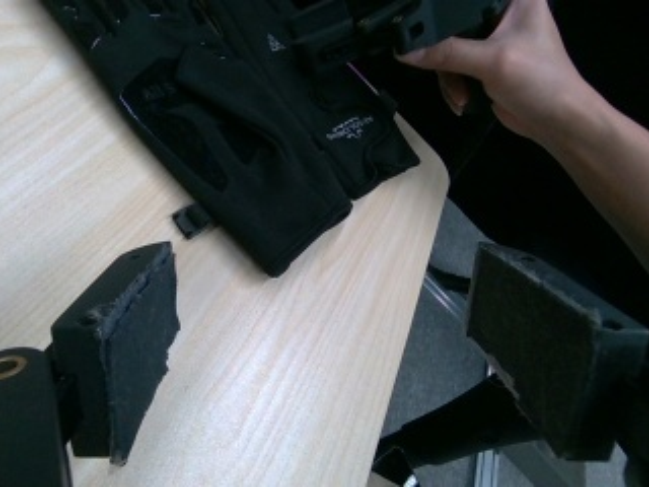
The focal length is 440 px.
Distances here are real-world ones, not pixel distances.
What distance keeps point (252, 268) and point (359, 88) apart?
171 millimetres

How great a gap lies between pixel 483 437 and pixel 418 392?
73.3 cm

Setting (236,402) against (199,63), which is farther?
(199,63)

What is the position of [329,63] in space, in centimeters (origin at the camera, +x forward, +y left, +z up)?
(28.1, -0.3, 11.5)

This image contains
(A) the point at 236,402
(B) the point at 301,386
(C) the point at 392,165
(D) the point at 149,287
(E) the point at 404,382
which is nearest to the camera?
(D) the point at 149,287

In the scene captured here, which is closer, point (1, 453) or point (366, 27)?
point (1, 453)

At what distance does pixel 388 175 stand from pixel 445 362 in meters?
1.016

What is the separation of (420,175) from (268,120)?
15.2 centimetres

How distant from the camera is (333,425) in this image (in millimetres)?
199

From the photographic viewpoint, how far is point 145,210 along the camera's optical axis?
0.610ft

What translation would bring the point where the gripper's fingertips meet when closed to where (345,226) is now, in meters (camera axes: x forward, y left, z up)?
(0.152, -0.012, 0.017)

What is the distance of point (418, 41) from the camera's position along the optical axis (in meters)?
0.254

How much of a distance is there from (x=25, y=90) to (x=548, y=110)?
278mm

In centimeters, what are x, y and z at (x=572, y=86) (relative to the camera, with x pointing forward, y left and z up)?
(27.0, -14.4, 9.2)

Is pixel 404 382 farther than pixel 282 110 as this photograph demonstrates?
Yes

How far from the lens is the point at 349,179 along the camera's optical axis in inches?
10.65

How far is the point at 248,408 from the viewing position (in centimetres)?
17.7

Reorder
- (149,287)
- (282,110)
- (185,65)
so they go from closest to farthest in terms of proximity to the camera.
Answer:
(149,287) < (185,65) < (282,110)

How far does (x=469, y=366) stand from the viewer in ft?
4.158

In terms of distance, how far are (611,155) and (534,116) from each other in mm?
50

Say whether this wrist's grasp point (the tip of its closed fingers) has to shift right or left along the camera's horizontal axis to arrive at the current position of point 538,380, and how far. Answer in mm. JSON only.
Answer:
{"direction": "right", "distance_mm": 39}

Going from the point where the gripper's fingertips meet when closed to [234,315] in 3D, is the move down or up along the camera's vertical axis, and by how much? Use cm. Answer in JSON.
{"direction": "down", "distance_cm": 2.5}

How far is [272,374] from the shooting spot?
0.190 meters

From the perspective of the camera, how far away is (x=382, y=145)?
0.989ft

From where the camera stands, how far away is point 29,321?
14.0cm

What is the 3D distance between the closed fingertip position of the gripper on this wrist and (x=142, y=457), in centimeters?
9.6

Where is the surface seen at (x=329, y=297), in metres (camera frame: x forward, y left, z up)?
(0.231, -0.002, -0.028)
